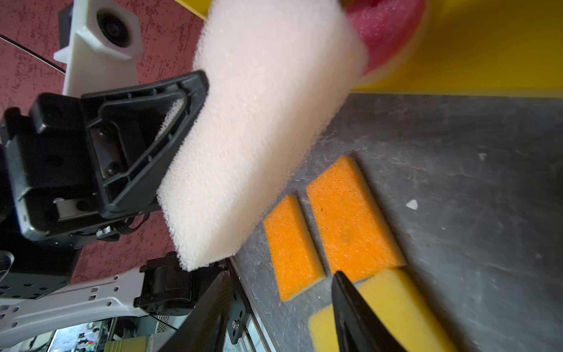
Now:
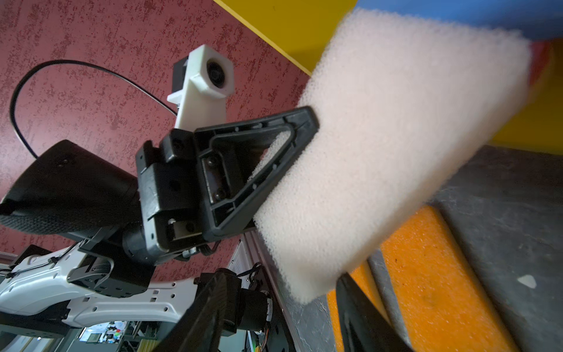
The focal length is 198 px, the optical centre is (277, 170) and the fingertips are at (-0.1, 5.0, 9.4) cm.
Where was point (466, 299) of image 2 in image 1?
[369, 229]
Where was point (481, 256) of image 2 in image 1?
[383, 192]
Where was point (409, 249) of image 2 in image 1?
[331, 198]
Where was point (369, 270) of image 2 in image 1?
[305, 224]
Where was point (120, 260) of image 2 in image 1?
[22, 251]
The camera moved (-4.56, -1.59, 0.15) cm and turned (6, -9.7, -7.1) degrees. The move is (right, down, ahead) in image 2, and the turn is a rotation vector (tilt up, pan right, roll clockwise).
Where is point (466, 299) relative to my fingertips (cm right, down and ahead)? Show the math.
Same point in image 1: (369, 229)
Lens distortion: small
Corrected for the turn = (369, 229) rotated by (-6, 9.7, 7.1) degrees = (408, 275)
Shift in x = 408 − 466 = -58 px
Pixels from centre = 408 − 277 = 131 px
Depth = (focal length × move right − pixels from centre × move ahead) ÷ shift = (198 × (-4.56) − 131 × 0.15) ÷ (-58) = (-902.88 − 19.65) ÷ (-58) = -922.53 ÷ (-58) = 15.9 cm
Right of the camera ≈ 15.3 cm
Down from the camera ≈ 9.7 cm
From the fingertips = (right, down, depth) − fingertips = (15.3, 9.7, 15.9) − (-0.1, 5.0, 9.4) = (15.4, 4.7, 6.5) cm
Would the fingertips close on that exact spot? no
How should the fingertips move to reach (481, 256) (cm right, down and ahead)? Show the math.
Same point in image 1: (383, 192)
Lens distortion: small
Corrected for the turn = (383, 192) rotated by (-6, 9.7, 7.1) degrees = (428, 234)
Shift in x = 428 − 481 = -53 px
Pixels from centre = 428 − 277 = 151 px
Depth = (focal length × move right − pixels from centre × move ahead) ÷ shift = (198 × (-4.56) − 151 × 0.15) ÷ (-53) = (-902.88 − 22.65) ÷ (-53) = -925.53 ÷ (-53) = 17.5 cm
Right of the camera ≈ 18.1 cm
Down from the camera ≈ 7.1 cm
From the fingertips = (right, down, depth) − fingertips = (18.1, 7.1, 17.5) − (-0.1, 5.0, 9.4) = (18.2, 2.1, 8.1) cm
Would the fingertips close on that exact spot? no
